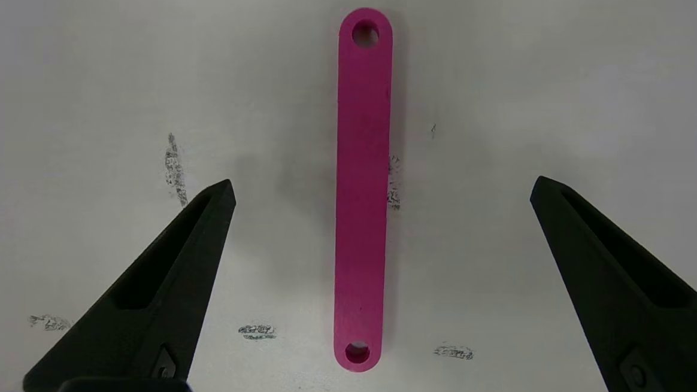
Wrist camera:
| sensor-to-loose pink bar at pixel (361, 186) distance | 13.5 cm. |
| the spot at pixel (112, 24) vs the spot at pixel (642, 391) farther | The spot at pixel (112, 24). |
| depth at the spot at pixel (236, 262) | 14.7 cm. |
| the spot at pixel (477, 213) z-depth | 14.2 cm. |
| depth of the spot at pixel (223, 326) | 15.0 cm. |
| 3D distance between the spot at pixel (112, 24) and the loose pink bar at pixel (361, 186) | 10.4 cm. |
